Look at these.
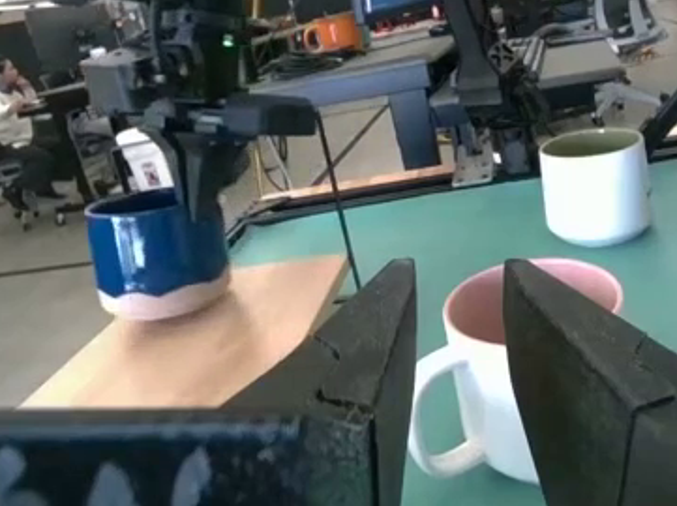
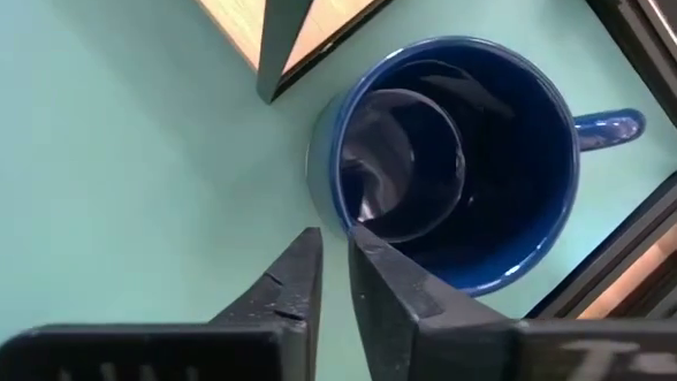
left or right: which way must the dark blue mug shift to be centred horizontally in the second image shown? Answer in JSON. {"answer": "left"}
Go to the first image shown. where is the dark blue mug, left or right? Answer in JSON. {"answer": "left"}
